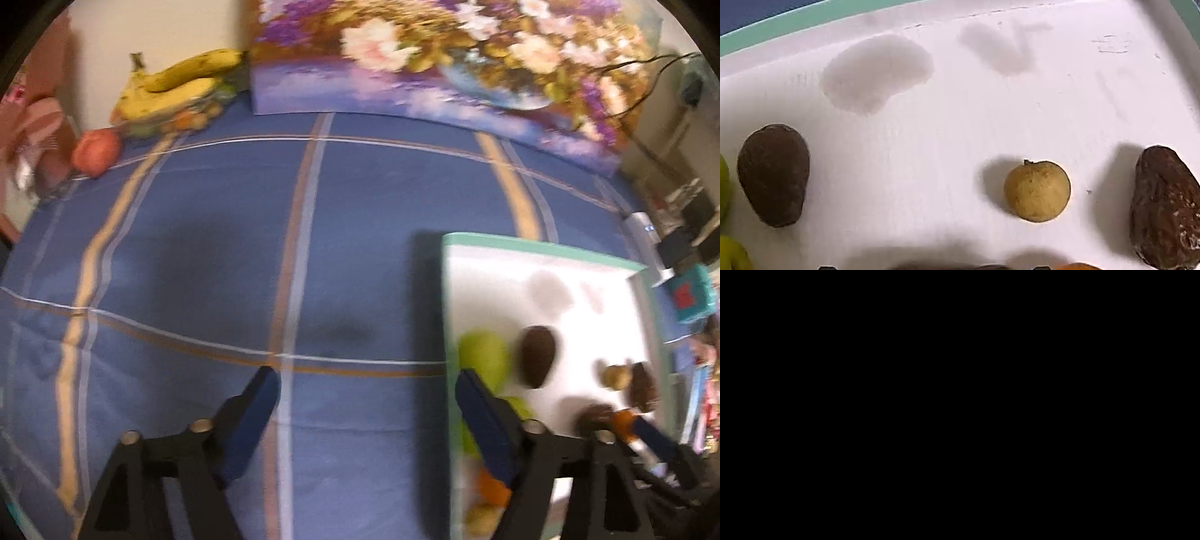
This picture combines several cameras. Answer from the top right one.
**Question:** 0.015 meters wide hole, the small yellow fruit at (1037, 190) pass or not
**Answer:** No.

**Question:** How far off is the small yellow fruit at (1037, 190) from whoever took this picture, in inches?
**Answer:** About 5.7 inches.

